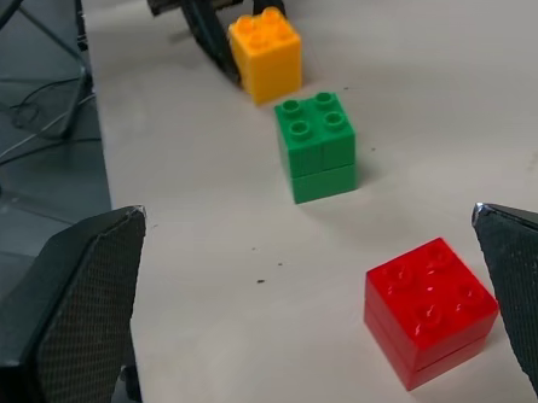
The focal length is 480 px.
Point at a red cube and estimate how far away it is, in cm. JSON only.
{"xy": [431, 309], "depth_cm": 14.8}
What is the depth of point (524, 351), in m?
0.083
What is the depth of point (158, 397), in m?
0.176
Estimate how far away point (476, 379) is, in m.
0.164
